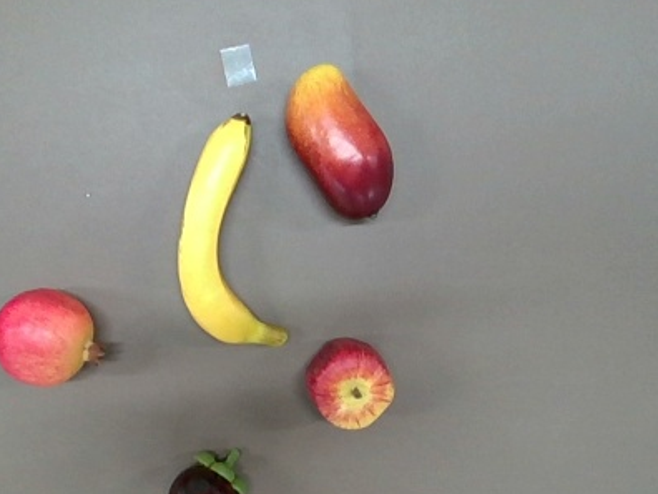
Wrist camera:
If motion from the apple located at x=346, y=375's position to the banana's position continued one more equal step, would it end up to the right or left of the banana? left
If the banana were spun around to face directly toward the apple, which side of the picture would it be facing, left or right? right
